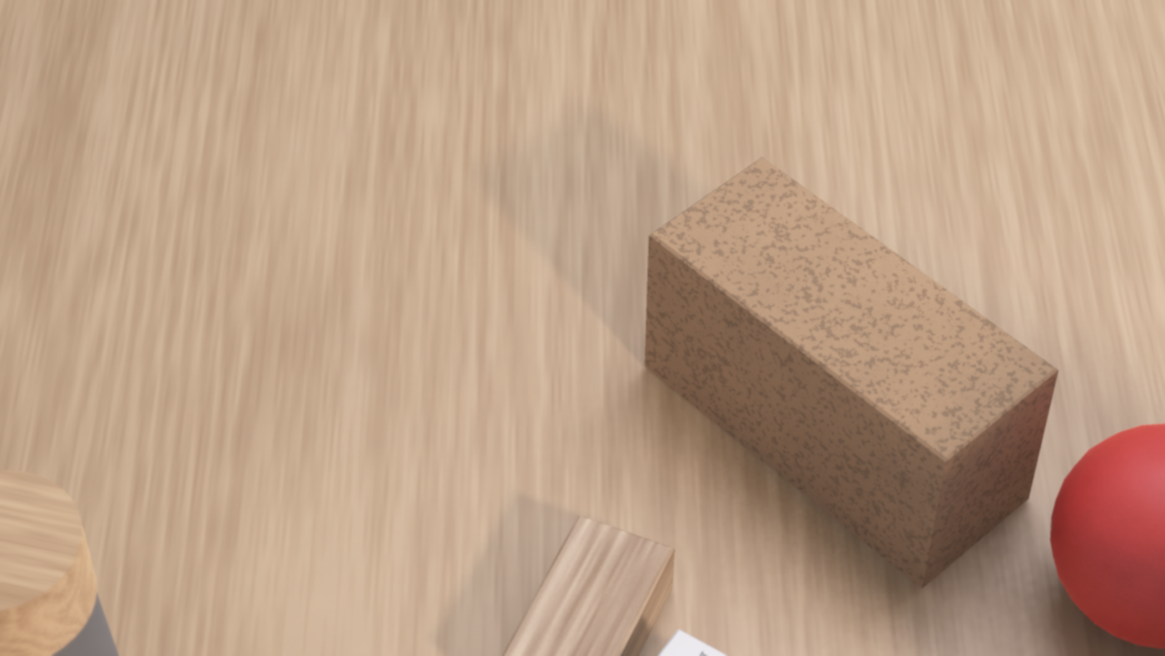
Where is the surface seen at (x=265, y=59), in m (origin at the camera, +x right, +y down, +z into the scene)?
(-0.109, -0.092, 0.831)

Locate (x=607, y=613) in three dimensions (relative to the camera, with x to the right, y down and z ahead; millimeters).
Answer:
(7, 77, 655)

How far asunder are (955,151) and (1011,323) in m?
0.076

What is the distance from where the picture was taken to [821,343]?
668mm

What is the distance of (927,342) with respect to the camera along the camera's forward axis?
668 millimetres

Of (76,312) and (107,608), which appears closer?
(107,608)

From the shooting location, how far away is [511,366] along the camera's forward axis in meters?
0.740

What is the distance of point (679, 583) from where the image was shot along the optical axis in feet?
2.254

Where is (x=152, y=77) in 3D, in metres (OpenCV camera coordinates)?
(-0.147, -0.086, 0.826)

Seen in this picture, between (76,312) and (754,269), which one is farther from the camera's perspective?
(76,312)

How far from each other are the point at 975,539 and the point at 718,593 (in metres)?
0.076

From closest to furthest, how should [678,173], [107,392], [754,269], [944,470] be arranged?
1. [944,470]
2. [754,269]
3. [107,392]
4. [678,173]

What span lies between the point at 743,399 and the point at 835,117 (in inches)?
5.78

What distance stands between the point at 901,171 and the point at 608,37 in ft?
0.381

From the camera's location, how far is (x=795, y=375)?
0.676 m

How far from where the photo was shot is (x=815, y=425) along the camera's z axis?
0.682 metres

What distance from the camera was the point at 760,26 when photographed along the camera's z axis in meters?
0.843

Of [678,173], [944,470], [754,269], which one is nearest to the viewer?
[944,470]

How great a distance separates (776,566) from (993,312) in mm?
121

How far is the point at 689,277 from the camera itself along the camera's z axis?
69.1 cm

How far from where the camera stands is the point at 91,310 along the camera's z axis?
2.477 ft

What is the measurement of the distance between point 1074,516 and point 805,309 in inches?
3.67
